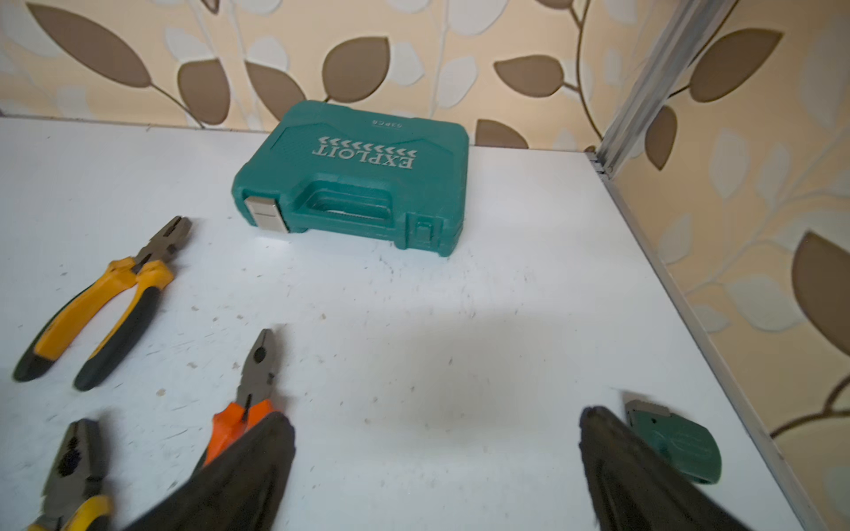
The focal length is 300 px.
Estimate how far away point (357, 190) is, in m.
0.334
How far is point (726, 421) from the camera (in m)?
0.267
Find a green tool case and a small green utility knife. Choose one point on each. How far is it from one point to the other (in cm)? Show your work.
Green tool case: at (354, 179), depth ~ 33.2 cm
Small green utility knife: at (675, 445), depth ~ 23.3 cm
Difference in the image plane ~ 35.4 cm
Depth difference = 33.2 - 23.3 = 9.9 cm
Straight-line distance = sqrt(difference in the image plane**2 + depth difference**2) = sqrt(35.4**2 + 9.9**2) = 36.8 cm
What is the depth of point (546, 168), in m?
0.473
